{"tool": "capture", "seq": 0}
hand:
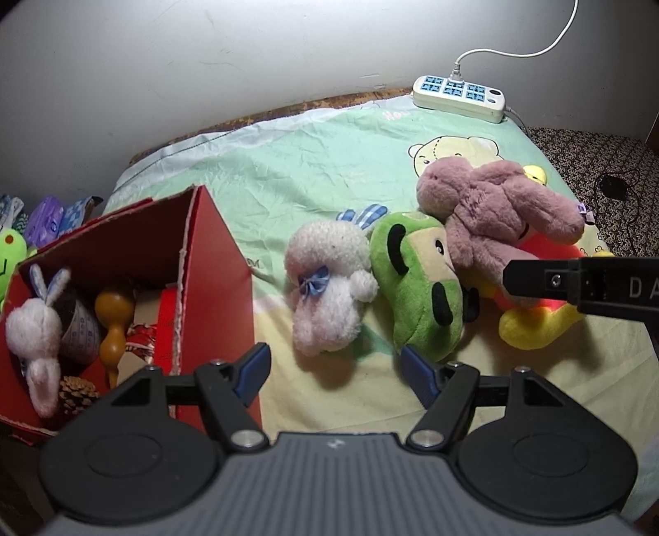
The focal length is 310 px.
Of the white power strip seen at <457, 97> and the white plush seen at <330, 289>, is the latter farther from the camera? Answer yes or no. No.
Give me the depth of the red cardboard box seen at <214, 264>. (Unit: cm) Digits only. 22.3
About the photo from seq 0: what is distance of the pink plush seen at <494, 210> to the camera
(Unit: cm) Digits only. 21.4
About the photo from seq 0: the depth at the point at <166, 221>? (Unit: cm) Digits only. 23.5
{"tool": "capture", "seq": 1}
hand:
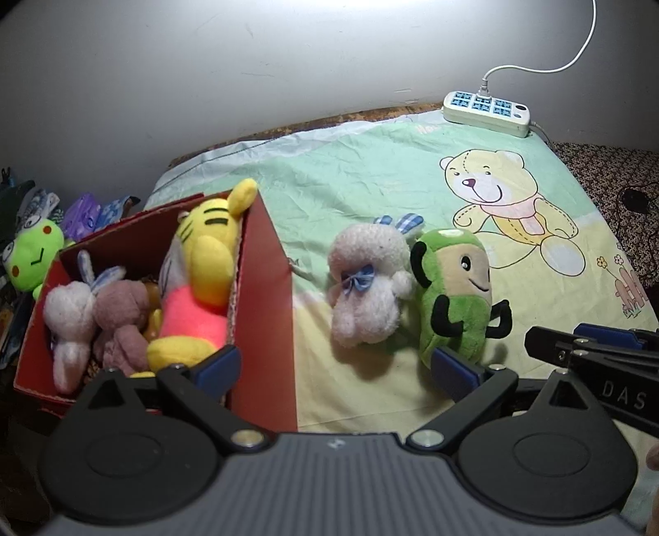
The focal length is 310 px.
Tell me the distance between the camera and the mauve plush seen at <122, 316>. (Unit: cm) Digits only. 24.7
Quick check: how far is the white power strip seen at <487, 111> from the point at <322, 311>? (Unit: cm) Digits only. 46.7
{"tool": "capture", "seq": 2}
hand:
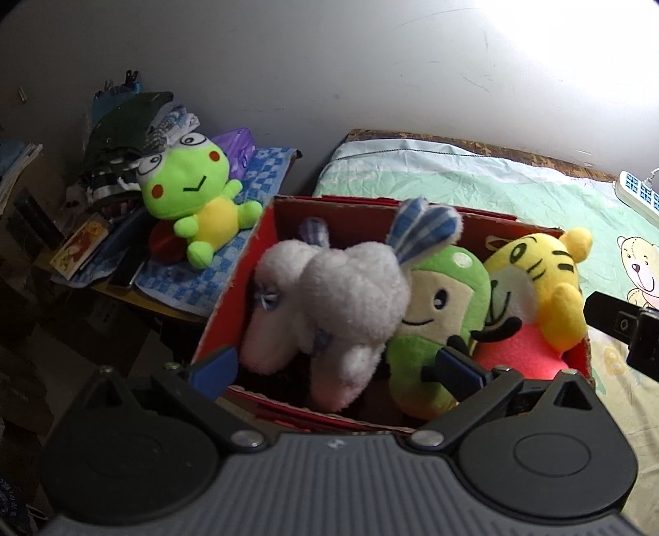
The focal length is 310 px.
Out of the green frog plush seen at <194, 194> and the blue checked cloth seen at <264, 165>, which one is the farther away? blue checked cloth
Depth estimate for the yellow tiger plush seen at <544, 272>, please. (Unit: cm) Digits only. 20.5
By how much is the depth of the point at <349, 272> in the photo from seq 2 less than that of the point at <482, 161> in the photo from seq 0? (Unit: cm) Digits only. 18.6
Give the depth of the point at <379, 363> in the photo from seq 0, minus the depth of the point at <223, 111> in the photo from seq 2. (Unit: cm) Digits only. -40.5
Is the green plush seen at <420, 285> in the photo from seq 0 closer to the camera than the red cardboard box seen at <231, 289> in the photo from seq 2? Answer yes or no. Yes.
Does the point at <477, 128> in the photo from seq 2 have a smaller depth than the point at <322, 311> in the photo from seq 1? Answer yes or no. No.
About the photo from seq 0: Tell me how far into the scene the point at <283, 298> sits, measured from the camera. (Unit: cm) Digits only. 30.8
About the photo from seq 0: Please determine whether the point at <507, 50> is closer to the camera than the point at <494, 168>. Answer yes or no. No.
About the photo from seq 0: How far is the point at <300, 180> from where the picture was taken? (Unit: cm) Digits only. 39.5
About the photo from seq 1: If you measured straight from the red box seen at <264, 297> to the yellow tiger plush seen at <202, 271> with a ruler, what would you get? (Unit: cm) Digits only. 6.7
